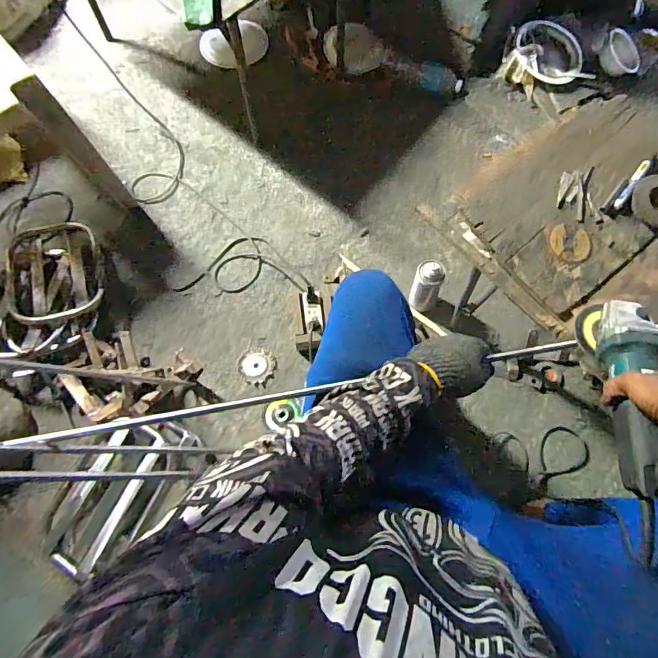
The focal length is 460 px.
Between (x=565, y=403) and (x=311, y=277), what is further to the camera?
(x=311, y=277)

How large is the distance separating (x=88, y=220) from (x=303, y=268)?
0.532m

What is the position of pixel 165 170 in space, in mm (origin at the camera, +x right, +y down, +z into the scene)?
(-446, -445, 1287)

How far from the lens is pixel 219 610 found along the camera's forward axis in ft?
0.747

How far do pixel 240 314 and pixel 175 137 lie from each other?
1.912ft

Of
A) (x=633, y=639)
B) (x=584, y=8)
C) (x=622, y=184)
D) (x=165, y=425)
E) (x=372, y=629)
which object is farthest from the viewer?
(x=584, y=8)

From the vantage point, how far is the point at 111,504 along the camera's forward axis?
3.101 feet

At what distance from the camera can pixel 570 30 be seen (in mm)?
1234

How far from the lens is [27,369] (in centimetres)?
106.2

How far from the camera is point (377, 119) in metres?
1.355

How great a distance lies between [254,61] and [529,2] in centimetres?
79.5

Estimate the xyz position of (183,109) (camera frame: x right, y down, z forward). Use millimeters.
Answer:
(-423, -651, 1348)

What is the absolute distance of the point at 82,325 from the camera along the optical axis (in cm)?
108.4

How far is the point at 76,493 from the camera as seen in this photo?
938mm

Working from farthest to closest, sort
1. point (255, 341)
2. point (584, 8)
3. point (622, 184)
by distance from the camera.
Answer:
1. point (584, 8)
2. point (255, 341)
3. point (622, 184)

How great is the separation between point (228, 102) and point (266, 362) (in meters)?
0.782

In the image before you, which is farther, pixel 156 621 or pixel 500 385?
pixel 500 385

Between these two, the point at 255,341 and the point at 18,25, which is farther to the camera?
the point at 18,25

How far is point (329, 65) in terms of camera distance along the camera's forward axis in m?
1.341

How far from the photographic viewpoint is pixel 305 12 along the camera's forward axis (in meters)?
1.368

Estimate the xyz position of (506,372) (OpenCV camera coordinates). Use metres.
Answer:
(0.418, 0.096, 1.057)

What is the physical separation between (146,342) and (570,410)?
3.271ft

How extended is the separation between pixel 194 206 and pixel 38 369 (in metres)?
0.527
